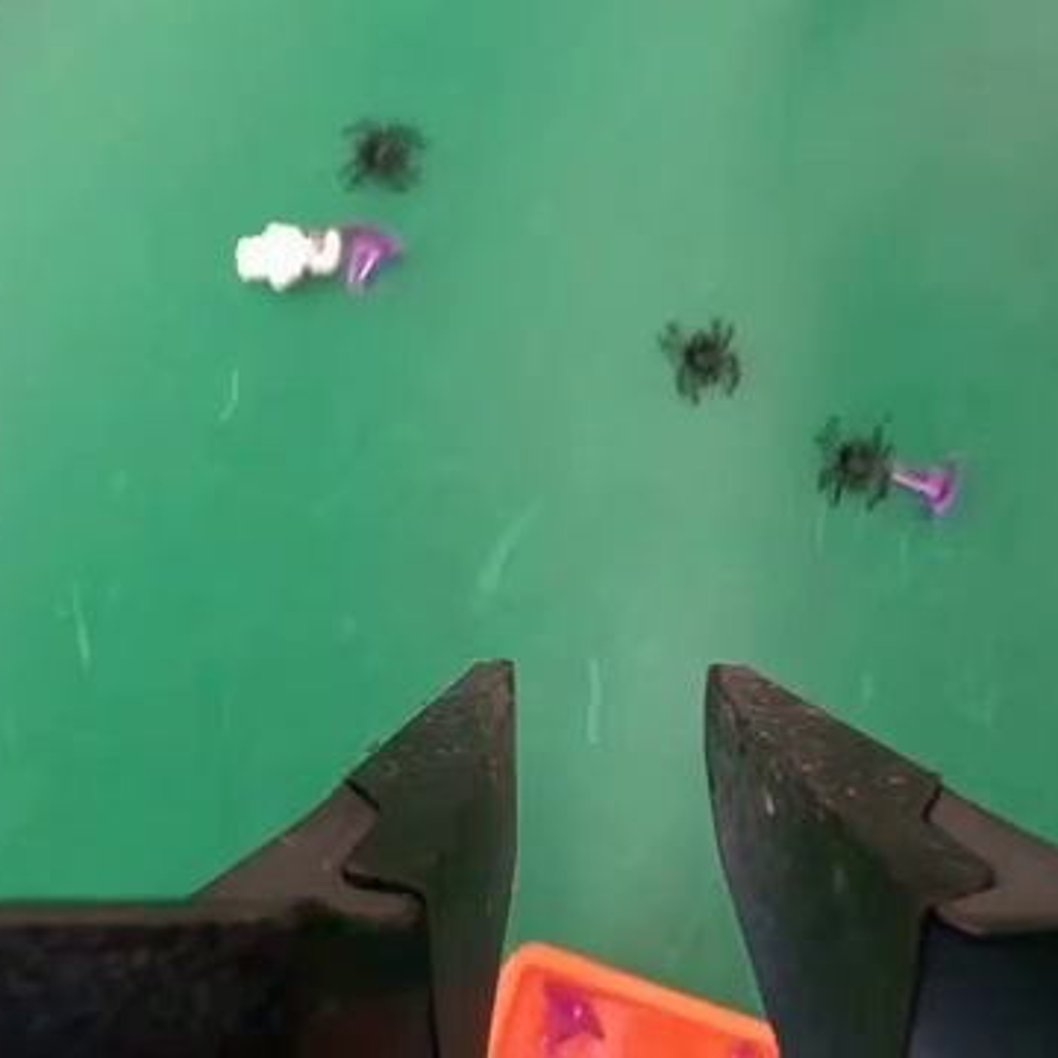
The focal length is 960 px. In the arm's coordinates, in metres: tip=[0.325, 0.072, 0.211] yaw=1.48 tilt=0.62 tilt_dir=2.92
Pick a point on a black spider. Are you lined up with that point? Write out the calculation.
Black spider: pixel (700, 351)
Going straight down, the gripper lands at: (501, 765)
Error right in the picture ≈ 0.074 m
Error up in the picture ≈ 0.149 m
Picture right, in the arm's axes = (cos(yaw), sin(yaw)) = (cos(1.48), sin(1.48)) = (0.091, 0.996)
Picture up, in the arm's axes = (-sin(yaw), cos(yaw)) = (-0.996, 0.091)
Move = error right · picture right + error up · picture up = 0.074 · (0.091, 0.996) + 0.149 · (-0.996, 0.091) = (-0.142, 0.087) m
Target = tip + move = (0.325, 0.072) + (-0.142, 0.087) = (0.183, 0.159) m
Length of the move = √((-0.142)² + 0.087²) = 0.167 m
Lined up (within 0.02 m)? 0.167 ≥ 0.02, so no
